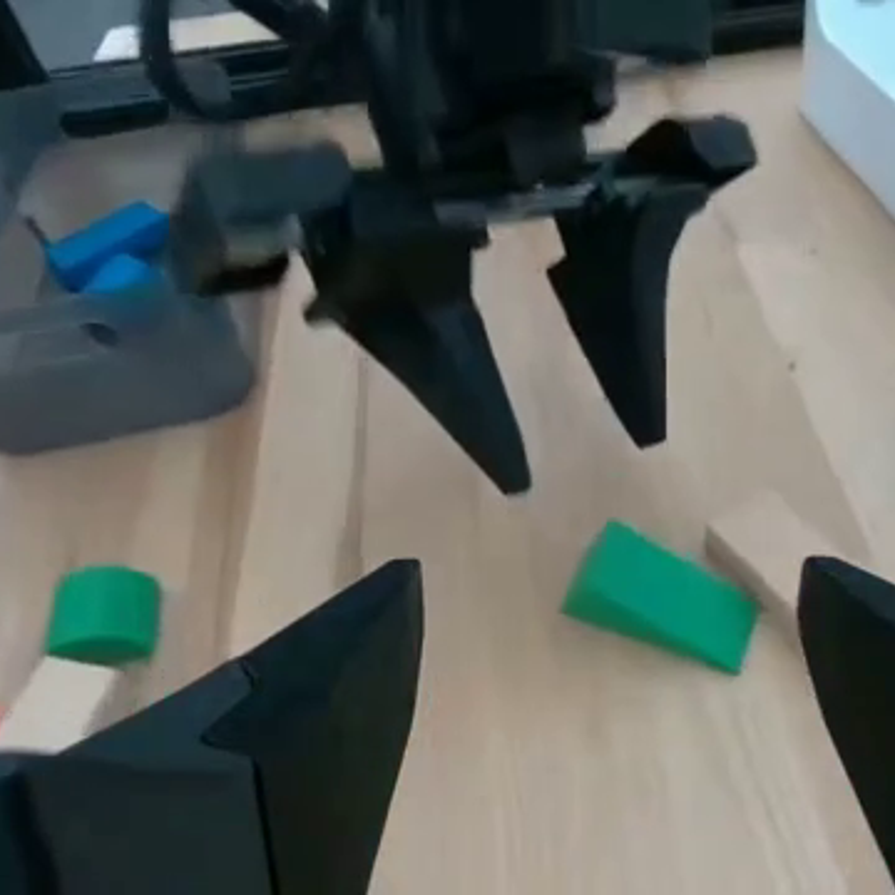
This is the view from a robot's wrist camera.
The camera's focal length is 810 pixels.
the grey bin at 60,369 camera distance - 321 millimeters
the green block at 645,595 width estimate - 30 millimeters
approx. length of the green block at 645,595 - 61 millimeters
